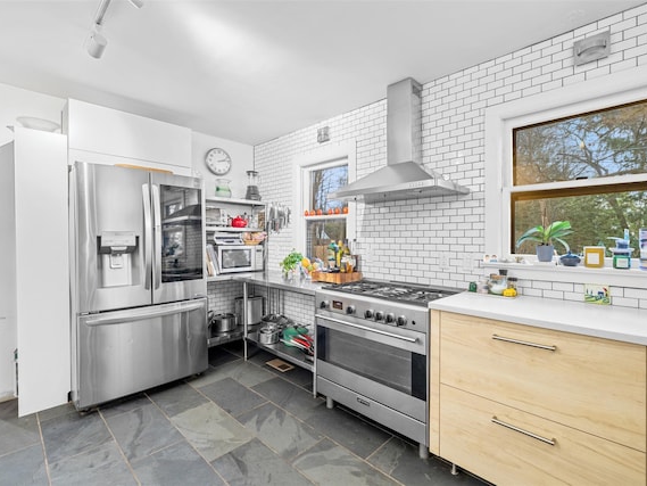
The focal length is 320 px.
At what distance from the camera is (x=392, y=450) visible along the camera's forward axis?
2.00m

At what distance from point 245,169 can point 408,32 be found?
2.93 meters

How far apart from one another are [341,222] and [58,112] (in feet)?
9.35

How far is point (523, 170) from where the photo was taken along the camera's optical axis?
2237mm

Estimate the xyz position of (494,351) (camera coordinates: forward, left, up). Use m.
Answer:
(1.62, -0.89, -0.56)

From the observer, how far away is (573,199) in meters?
2.04

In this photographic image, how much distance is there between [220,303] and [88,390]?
1.77 metres

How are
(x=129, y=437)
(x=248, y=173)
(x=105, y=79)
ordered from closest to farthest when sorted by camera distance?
(x=129, y=437)
(x=105, y=79)
(x=248, y=173)

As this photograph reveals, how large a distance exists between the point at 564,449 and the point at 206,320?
282 centimetres

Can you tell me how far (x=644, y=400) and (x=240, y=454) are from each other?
6.77ft

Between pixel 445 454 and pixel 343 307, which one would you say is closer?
pixel 445 454

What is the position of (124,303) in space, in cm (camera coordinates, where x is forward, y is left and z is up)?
(263, 161, -49)

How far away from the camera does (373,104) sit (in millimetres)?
3035

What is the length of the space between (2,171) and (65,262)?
851mm

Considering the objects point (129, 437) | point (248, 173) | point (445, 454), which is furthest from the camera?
point (248, 173)

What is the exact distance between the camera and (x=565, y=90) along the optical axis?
6.41 ft

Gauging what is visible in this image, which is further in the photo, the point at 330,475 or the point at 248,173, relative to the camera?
the point at 248,173

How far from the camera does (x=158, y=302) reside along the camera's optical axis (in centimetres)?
280

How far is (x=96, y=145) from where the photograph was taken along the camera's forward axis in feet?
9.30

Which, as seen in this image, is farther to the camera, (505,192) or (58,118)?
(58,118)

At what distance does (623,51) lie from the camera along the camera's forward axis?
176 cm

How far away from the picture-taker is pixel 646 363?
3.95 ft

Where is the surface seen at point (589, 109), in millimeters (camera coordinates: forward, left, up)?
(1930, -1668, 832)
